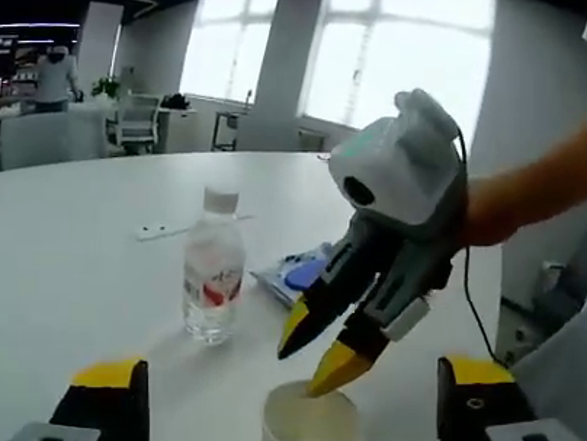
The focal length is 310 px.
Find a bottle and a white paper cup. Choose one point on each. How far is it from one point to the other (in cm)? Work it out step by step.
Bottle: pixel (215, 253), depth ≈ 27.1 cm
White paper cup: pixel (308, 434), depth ≈ 18.7 cm
Gap across the image ≈ 15.1 cm
Depth gap = 27.1 − 18.7 = 8.4 cm
Straight-line distance = √(gap across the image² + depth gap²) = √(15.1² + 8.4²) = 17.3 cm
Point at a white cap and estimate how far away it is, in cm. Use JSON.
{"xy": [218, 201], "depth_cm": 26.2}
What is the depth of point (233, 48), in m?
3.443
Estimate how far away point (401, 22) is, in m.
2.180
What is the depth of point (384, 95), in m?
2.454
